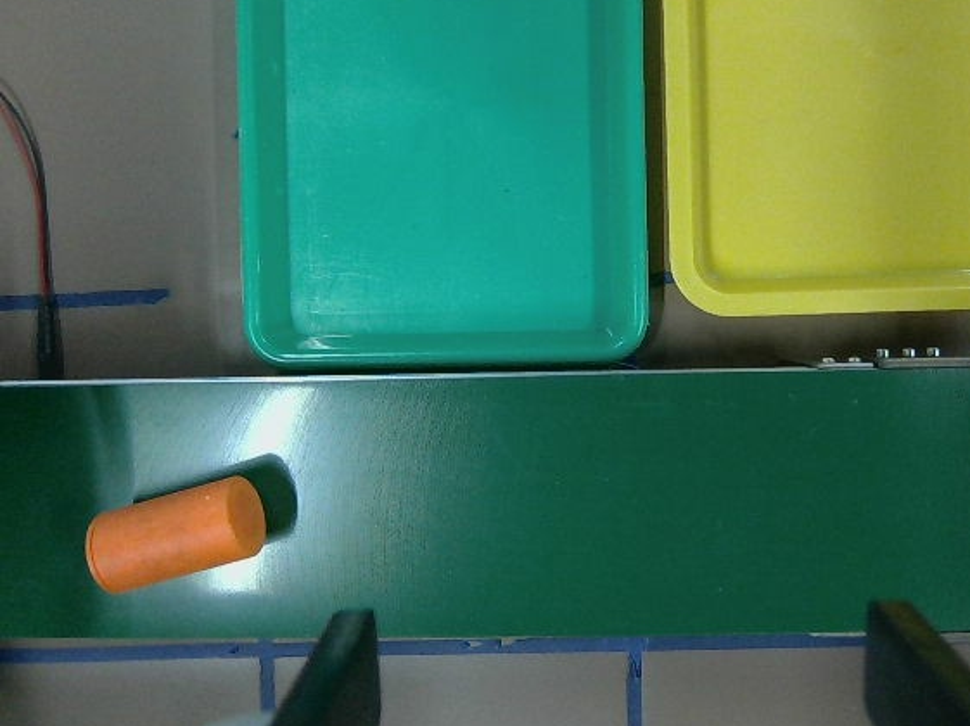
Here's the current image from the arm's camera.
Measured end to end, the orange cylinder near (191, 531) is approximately 9.8 cm.
